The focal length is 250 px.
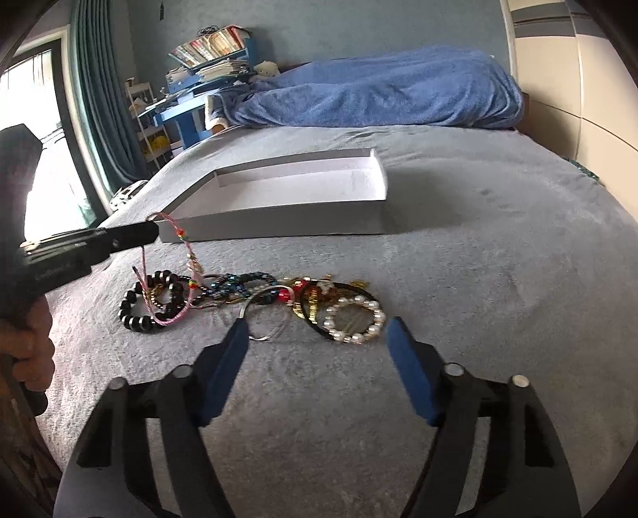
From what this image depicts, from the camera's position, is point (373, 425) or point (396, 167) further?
point (396, 167)

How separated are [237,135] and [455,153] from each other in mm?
803

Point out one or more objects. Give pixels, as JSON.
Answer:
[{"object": "black bead bracelet", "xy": [137, 314]}, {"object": "pink woven bracelet", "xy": [179, 232]}, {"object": "pearl bracelet", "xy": [354, 316]}]

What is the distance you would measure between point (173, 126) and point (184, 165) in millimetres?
1643

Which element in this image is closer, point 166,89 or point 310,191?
point 310,191

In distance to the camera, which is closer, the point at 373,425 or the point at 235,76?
the point at 373,425

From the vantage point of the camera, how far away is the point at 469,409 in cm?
5.1

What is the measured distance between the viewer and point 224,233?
262 mm

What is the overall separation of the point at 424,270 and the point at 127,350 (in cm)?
26.9

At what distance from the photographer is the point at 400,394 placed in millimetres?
115

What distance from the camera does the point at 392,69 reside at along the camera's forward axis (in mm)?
792

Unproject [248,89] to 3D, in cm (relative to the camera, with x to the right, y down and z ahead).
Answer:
(-36.1, -92.0, 104.0)

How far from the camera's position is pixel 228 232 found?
0.858 feet

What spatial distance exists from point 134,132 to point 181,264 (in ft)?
7.056

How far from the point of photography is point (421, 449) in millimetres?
87

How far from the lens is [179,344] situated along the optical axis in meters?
0.162

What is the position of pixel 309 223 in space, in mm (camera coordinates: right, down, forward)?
(-6, -37, 239)

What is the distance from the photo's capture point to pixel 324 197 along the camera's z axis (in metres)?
0.311
